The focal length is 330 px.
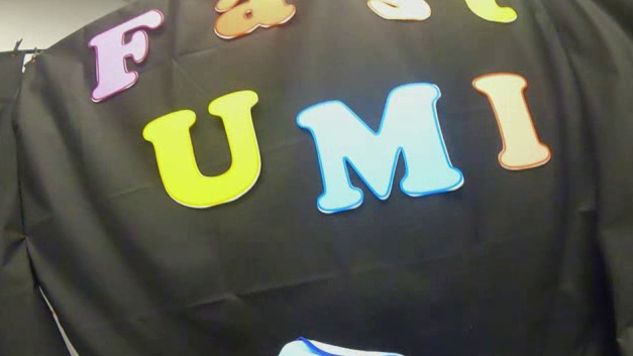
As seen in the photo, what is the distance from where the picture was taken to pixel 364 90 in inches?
32.16

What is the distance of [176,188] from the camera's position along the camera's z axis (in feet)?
2.743

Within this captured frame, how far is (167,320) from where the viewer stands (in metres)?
0.794

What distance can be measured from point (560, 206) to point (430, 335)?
1.872ft

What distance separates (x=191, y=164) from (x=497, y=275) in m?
0.882

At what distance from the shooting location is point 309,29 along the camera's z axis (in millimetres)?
847

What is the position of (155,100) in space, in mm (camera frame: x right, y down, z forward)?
(-451, -284, 853)

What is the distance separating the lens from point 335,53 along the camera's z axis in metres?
0.833

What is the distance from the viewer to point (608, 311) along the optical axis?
588 millimetres

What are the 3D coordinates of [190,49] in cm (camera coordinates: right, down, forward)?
(-36.8, -46.3, 86.8)

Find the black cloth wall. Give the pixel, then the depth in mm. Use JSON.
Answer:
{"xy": [293, 270], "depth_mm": 807}

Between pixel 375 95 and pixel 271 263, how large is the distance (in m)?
0.559

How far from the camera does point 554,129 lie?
2.498 ft

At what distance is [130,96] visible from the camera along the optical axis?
33.24 inches

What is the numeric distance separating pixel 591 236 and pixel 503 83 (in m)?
0.550
